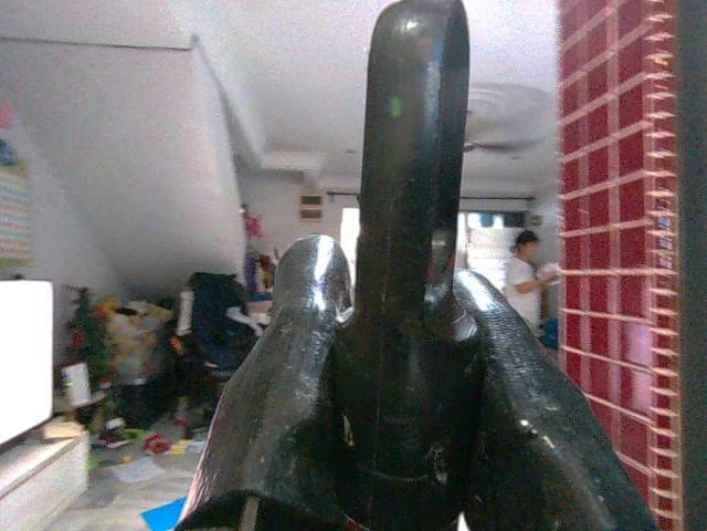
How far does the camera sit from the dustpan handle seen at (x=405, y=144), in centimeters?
5.7 cm.
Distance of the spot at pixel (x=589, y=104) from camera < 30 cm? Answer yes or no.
No.
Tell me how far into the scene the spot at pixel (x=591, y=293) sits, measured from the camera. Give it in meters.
0.534 m.
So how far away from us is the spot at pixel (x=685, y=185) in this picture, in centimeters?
44.5 cm.
